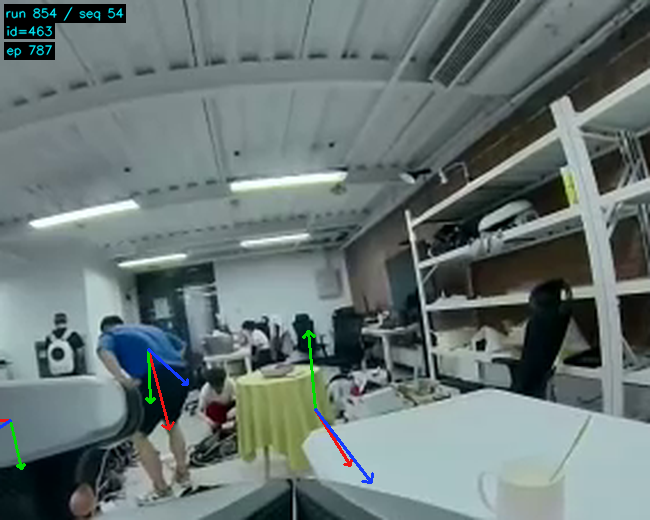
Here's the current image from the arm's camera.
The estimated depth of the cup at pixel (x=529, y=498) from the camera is one foot.
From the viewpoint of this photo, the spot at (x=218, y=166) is thirteen feet away.
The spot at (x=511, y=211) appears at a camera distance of eight feet.
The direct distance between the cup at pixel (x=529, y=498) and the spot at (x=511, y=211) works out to eight feet.
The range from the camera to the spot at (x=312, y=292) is eighteen feet.
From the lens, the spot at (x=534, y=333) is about five feet away.
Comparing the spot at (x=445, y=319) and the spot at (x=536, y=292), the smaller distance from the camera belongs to the spot at (x=536, y=292).
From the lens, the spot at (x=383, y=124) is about twelve feet away.
